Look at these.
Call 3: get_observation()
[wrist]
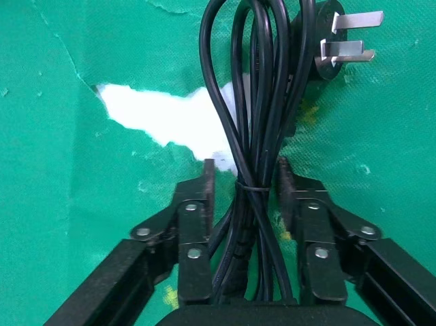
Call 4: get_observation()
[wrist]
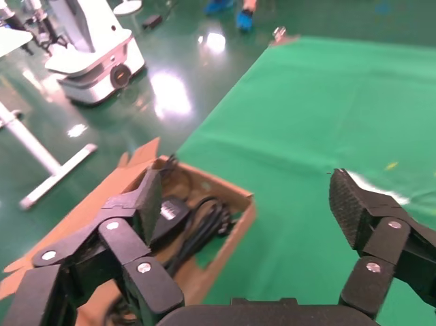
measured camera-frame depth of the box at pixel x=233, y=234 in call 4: 14 inches
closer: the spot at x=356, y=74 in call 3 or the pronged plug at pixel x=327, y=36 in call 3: the pronged plug at pixel x=327, y=36 in call 3
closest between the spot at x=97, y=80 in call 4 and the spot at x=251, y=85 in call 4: the spot at x=251, y=85 in call 4
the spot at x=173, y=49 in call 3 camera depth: 7 inches
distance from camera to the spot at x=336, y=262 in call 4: 14 inches
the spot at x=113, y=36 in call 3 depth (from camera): 7 inches
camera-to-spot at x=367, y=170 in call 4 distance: 17 inches
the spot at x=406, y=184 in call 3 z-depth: 6 inches
